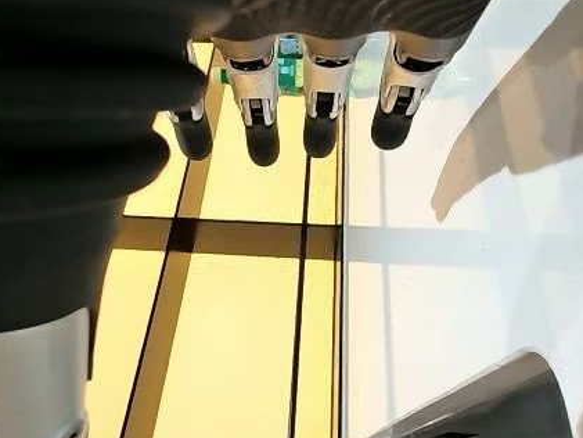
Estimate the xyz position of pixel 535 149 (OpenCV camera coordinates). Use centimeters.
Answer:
(6.3, -1.8, 12.3)

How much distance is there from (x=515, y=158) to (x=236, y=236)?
0.66 m

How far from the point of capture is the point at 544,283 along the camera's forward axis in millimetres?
105

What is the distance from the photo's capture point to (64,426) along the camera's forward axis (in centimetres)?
6.9

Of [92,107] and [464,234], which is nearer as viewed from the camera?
[92,107]

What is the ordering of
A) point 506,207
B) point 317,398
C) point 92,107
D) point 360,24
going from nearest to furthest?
1. point 92,107
2. point 360,24
3. point 506,207
4. point 317,398

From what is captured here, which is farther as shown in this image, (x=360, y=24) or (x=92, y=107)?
(x=360, y=24)

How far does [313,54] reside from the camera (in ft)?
0.40

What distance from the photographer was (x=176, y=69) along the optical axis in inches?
2.41

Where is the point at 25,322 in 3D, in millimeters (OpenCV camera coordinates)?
(-37, 14, 57)

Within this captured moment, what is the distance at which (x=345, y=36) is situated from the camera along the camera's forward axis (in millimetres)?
99

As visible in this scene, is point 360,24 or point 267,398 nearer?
point 360,24

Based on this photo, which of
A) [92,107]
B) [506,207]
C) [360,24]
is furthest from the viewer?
[506,207]

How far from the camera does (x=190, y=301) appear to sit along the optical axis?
2.362 feet

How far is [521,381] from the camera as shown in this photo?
123 millimetres

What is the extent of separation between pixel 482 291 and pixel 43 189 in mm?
125

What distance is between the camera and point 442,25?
0.10 meters

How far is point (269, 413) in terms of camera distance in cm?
62.0

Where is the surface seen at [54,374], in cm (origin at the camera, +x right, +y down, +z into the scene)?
(-3.7, 2.4, 6.4)

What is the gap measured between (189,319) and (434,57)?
2.167 feet

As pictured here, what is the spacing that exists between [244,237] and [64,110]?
0.73m

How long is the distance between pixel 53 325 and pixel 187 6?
47mm

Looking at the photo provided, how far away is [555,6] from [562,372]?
95 mm
